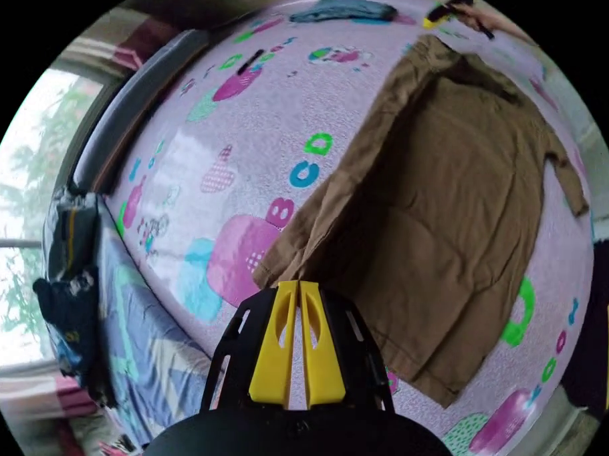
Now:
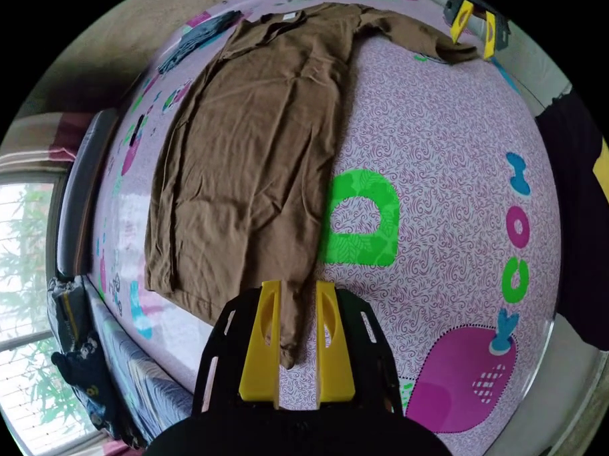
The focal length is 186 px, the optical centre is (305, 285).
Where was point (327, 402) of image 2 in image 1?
on the gripper
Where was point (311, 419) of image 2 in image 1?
on the gripper
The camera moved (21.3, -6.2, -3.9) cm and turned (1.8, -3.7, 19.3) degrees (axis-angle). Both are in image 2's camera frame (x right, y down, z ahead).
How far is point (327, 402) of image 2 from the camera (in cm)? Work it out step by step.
Match in image 1: it moves with the camera, so can't triangulate
Depth by eye ≈ 6.1 cm
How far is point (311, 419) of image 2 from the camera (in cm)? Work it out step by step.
Match in image 1: it moves with the camera, so can't triangulate
Depth by eye ≈ 4.9 cm
